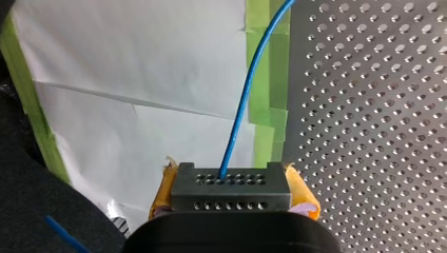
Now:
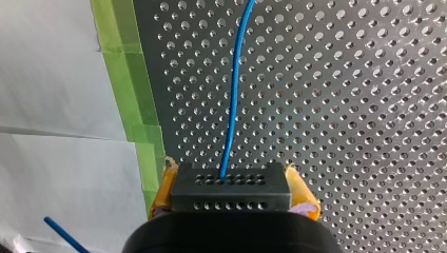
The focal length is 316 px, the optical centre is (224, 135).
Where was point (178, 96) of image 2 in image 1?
[315, 81]
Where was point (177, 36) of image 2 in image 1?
[332, 18]
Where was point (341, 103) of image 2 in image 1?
out of view
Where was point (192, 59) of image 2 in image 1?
[342, 44]
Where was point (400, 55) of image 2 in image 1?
out of view
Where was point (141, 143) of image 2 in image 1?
[262, 126]
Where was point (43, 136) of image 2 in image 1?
[163, 109]
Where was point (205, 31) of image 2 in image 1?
[365, 15]
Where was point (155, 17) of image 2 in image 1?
out of view
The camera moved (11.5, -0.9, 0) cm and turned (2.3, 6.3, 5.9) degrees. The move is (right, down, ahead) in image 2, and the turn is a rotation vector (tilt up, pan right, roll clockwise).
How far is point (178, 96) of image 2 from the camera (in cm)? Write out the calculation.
Match in image 1: (315, 81)
Lens distortion: small
With the camera's turn undone = (315, 81) rotated by (-2.3, -6.3, -5.9) degrees = (273, 88)
Disparity in x = 273 - 178 = 95 px
Pixels from centre = 273 - 224 = 49 px
Depth = (focal length * move right - pixels from centre * move ahead) / disparity = (316 * 11.5 - 49 * 0) / 95 = (3634 - 0) / 95 = 3634 / 95 = 38.3 cm
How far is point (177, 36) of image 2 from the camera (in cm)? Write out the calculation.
Match in image 1: (332, 18)
Lens distortion: small
With the camera's turn undone = (332, 18) rotated by (-2.3, -6.3, -5.9) degrees = (282, 27)
Disparity in x = 282 - 177 = 105 px
Pixels from centre = 282 - 224 = 58 px
Depth = (focal length * move right - pixels from centre * move ahead) / disparity = (316 * 11.5 - 58 * 0) / 105 = (3634 - 0) / 105 = 3634 / 105 = 34.6 cm
